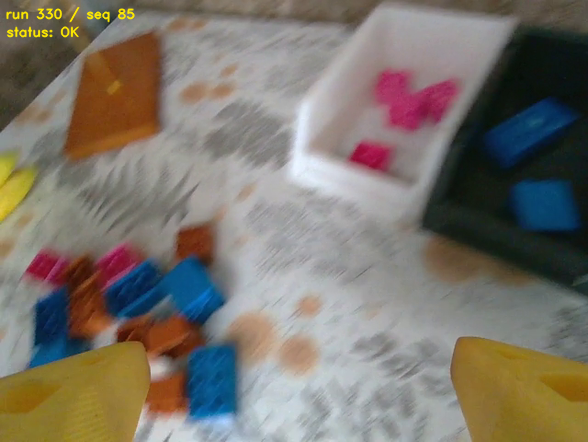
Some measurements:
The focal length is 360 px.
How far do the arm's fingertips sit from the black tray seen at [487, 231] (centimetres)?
20.2

